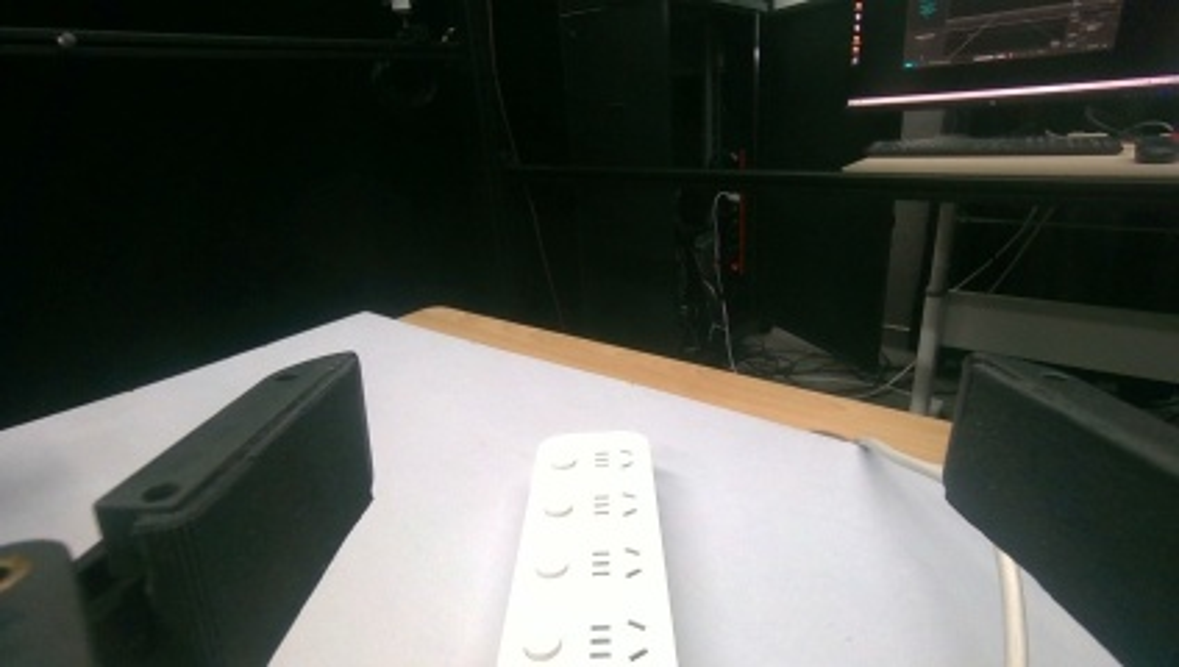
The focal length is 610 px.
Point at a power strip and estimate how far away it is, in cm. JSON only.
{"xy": [588, 604], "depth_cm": 25.0}
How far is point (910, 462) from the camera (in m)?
0.325
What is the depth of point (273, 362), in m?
0.610
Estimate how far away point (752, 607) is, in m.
0.282
